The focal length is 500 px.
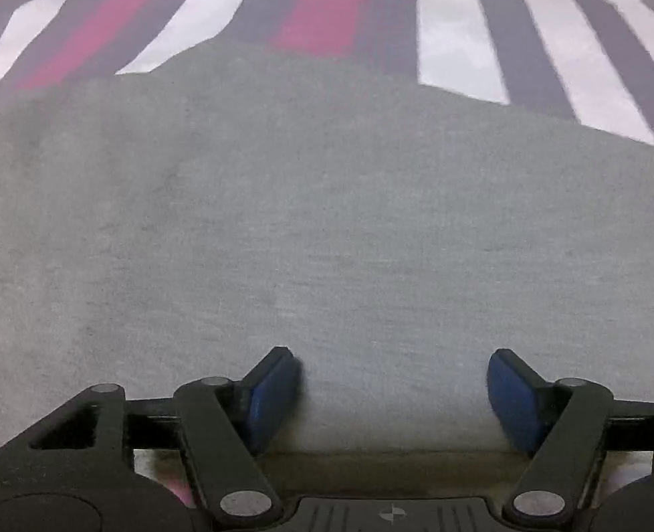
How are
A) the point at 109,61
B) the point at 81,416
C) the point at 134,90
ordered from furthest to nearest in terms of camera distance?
the point at 109,61 → the point at 134,90 → the point at 81,416

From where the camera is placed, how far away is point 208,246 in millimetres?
198

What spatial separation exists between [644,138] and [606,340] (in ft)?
0.565

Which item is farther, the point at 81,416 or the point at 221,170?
the point at 221,170

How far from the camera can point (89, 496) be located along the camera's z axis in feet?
0.201

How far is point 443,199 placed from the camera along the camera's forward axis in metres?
0.215

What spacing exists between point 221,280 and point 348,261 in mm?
49

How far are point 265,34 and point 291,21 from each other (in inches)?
1.07

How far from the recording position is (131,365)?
0.540ft

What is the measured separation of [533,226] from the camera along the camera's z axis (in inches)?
8.05

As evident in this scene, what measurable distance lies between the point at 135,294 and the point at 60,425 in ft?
0.343

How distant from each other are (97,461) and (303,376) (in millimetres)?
97

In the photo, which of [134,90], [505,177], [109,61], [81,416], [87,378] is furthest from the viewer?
[109,61]

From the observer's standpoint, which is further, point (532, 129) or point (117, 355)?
point (532, 129)

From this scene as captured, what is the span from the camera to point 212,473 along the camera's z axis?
0.072 metres

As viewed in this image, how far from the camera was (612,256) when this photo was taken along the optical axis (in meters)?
0.194

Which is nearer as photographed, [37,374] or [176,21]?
[37,374]

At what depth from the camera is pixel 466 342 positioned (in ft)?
0.555

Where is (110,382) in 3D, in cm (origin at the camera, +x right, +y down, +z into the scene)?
(-7.7, 4.1, 16.0)

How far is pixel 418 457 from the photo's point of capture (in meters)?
0.142

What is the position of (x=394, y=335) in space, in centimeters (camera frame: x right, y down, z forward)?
(2.3, 2.4, 17.2)

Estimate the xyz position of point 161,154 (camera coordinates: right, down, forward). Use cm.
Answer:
(-8.4, -5.4, 23.5)
